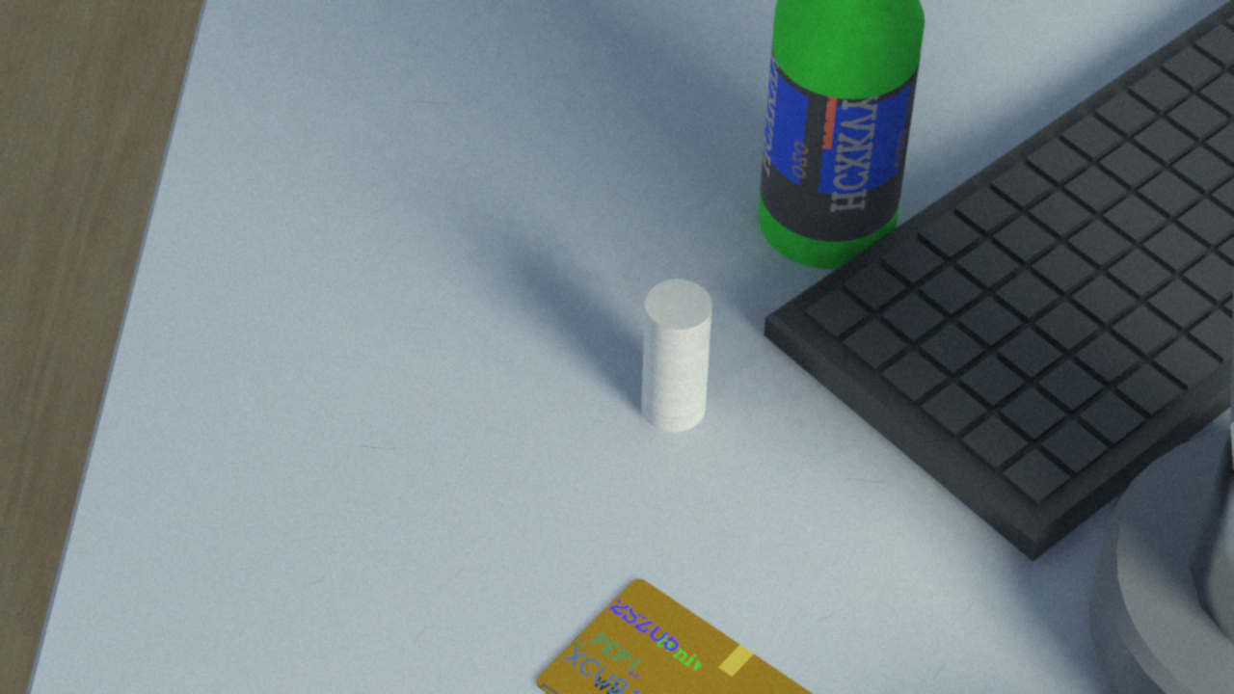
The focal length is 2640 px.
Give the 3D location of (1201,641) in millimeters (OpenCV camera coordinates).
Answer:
(181, 91, 818)

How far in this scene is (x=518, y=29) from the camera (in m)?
1.041

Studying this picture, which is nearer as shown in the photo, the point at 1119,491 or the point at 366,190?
the point at 1119,491

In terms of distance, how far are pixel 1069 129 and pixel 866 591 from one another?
21.7 centimetres

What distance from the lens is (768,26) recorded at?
41.11 inches

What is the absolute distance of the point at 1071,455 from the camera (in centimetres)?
88.7

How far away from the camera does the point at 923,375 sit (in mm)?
908

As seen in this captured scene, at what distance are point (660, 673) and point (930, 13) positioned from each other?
0.331 m

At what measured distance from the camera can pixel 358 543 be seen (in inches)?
34.63

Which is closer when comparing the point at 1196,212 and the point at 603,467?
the point at 603,467

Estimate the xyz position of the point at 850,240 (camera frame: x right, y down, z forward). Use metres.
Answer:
(0.084, -0.038, 0.950)

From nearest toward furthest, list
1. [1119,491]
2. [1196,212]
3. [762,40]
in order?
[1119,491] < [1196,212] < [762,40]

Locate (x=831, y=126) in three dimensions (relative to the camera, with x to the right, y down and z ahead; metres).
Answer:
(0.074, -0.076, 0.906)

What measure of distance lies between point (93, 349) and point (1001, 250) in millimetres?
1092

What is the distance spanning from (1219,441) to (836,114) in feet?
0.554

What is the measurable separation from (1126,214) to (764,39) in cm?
16.7

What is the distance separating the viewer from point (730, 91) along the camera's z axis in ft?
3.348

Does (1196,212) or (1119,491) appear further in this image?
(1196,212)

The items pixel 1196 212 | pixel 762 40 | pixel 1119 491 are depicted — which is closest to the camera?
pixel 1119 491

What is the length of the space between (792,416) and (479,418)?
0.357 ft

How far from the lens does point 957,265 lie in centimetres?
94.2

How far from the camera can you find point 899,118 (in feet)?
2.998

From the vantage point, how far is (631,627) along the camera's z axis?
0.859m
